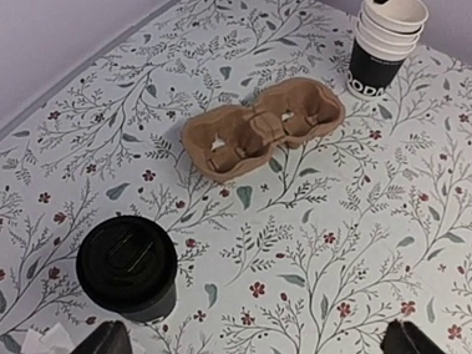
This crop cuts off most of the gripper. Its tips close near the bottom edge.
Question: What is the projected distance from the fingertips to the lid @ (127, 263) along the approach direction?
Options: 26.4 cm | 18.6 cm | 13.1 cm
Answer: 18.6 cm

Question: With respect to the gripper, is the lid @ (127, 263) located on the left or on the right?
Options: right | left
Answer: left

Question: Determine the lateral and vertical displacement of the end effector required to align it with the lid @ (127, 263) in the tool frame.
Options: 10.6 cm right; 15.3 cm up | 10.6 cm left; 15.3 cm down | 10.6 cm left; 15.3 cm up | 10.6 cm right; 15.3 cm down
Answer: 10.6 cm left; 15.3 cm down

